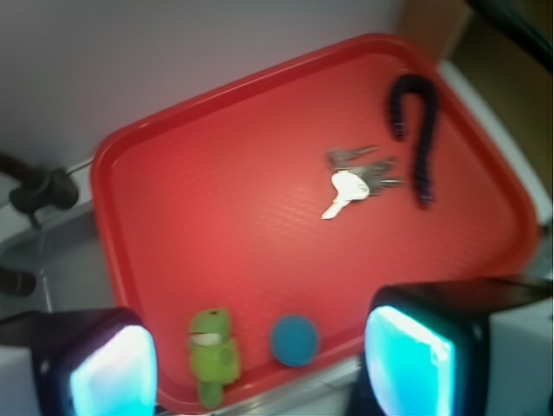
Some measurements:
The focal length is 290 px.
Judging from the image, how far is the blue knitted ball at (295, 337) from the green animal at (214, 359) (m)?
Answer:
Approximately 0.069 metres.
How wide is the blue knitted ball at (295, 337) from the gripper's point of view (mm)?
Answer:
roughly 40 millimetres
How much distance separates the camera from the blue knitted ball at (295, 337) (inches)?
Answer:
I'd estimate 9.3 inches.
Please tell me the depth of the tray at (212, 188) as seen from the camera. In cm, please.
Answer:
It's roughly 30.9 centimetres from the lens.
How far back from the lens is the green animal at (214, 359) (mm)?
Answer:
Approximately 225 millimetres.
